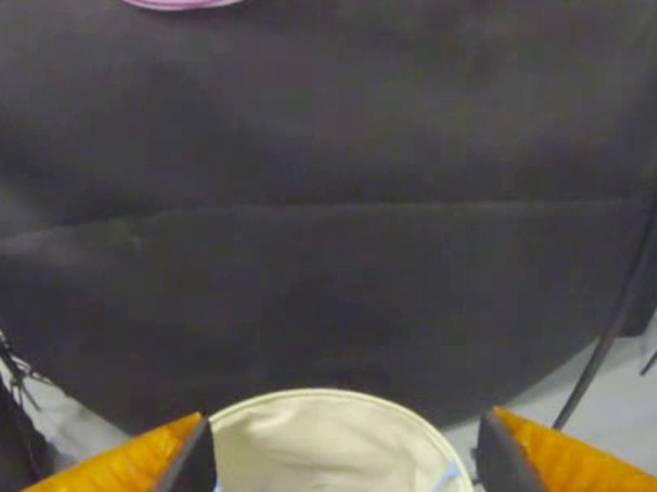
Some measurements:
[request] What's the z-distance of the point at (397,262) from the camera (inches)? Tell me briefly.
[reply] The estimated depth of the point at (397,262) from the camera is 30.0 in.
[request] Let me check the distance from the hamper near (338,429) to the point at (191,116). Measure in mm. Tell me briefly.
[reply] The point at (191,116) lies at a distance from the hamper near (338,429) of about 537 mm.
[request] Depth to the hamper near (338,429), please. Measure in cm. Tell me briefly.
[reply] The range from the camera to the hamper near (338,429) is 72.5 cm.
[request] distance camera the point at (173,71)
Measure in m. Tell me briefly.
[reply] The camera is separated from the point at (173,71) by 0.572 m.
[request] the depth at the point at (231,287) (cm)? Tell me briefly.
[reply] Measured from the camera, the point at (231,287) is 75.8 cm away.
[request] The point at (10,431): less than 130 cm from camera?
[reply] yep
